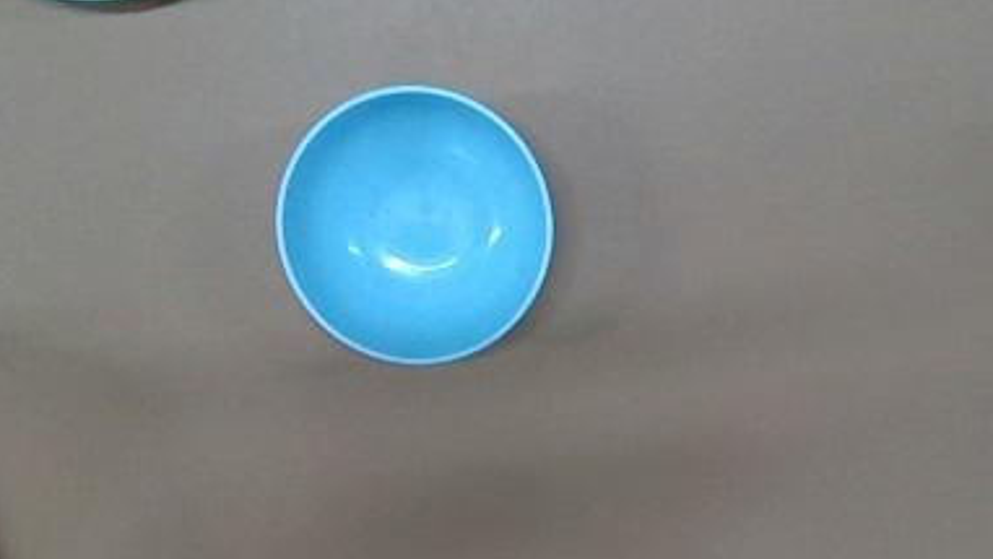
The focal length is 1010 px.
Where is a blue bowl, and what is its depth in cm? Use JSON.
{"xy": [414, 198], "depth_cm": 52.1}
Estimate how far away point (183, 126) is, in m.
0.52
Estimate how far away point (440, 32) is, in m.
0.51
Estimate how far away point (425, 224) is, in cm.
52.6
